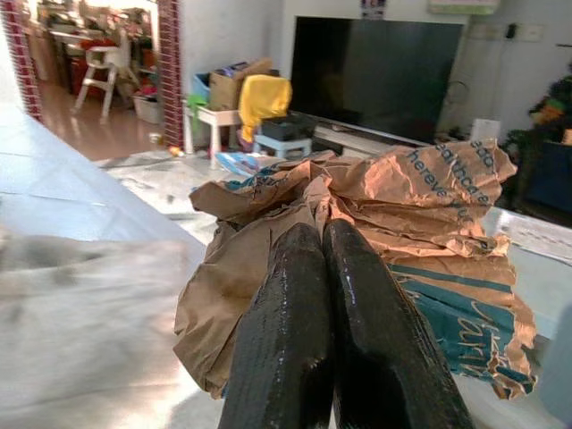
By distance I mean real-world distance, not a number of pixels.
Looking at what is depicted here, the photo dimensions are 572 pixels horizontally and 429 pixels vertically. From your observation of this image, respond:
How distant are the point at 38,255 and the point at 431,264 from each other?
302 mm

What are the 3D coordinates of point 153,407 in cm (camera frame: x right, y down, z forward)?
(-7.3, 10.8, 20.0)

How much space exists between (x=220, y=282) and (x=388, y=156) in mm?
74

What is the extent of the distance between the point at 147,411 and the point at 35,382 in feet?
0.206

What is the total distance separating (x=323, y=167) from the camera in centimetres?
13.6

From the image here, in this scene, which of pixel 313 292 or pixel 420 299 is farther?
pixel 420 299

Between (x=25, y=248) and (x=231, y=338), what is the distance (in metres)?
0.282

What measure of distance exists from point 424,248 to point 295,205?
0.048 m

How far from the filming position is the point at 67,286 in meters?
0.264

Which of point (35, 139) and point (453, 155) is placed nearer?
point (453, 155)

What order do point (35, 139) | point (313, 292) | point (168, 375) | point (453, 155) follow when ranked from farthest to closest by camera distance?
point (35, 139)
point (168, 375)
point (453, 155)
point (313, 292)

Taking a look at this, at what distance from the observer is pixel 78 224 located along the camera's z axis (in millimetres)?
345

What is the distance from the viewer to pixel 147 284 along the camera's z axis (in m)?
0.270

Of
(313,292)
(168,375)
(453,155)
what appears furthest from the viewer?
(168,375)

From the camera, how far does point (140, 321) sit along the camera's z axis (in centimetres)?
23.9

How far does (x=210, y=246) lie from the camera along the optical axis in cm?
14.9

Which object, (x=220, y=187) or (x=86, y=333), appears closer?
(x=220, y=187)

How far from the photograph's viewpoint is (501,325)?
0.111 meters

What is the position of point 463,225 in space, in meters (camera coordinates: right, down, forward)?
(0.063, 0.005, 0.129)

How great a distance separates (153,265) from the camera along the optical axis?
0.290 metres

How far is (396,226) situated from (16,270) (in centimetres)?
28.6

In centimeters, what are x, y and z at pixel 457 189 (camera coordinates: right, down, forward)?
(5.9, -0.7, 12.5)

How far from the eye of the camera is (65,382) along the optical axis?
0.648ft
